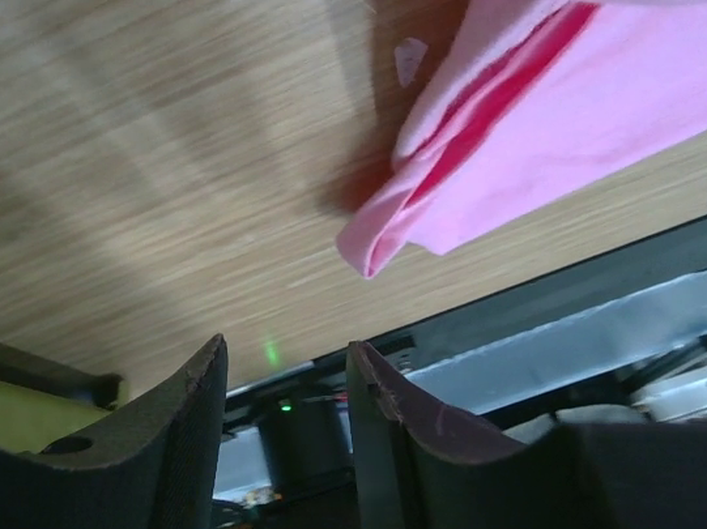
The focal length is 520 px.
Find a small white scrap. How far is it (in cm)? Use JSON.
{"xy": [409, 54], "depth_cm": 13.6}
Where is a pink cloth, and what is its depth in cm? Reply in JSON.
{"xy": [578, 71], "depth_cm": 15.2}
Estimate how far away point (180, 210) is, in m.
0.168
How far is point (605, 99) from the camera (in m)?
0.166
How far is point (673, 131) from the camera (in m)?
0.182
